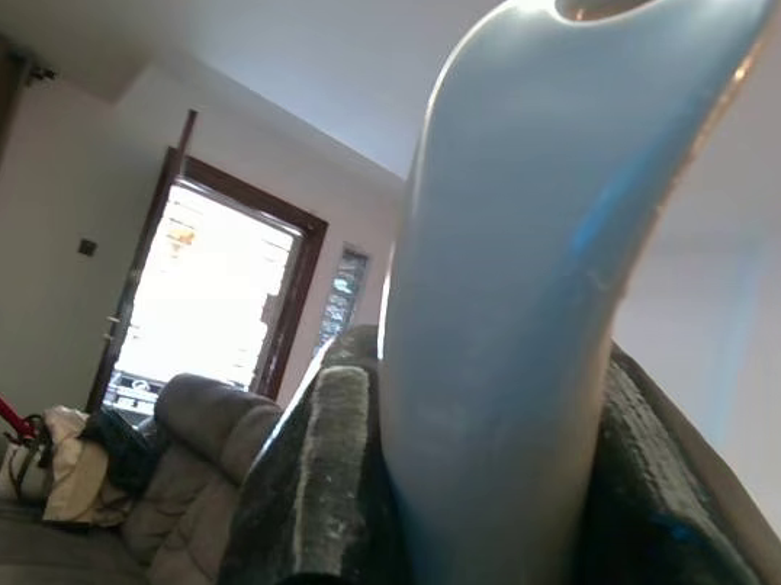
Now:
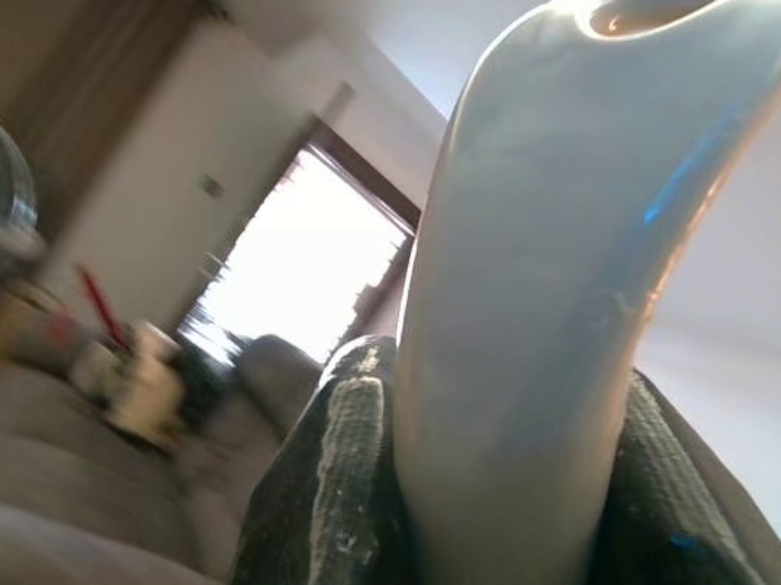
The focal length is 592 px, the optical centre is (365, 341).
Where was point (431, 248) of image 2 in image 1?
moved
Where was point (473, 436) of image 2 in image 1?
moved
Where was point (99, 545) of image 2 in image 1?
out of view
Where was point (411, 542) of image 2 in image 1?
on the gripper
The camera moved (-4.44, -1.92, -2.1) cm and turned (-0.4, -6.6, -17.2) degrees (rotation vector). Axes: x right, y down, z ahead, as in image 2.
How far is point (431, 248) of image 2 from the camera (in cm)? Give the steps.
In image 1: it moved, so can't triangulate
Depth ≈ 6.1 cm
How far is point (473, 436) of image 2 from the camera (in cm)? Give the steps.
In image 1: it moved, so can't triangulate
Depth ≈ 5.7 cm
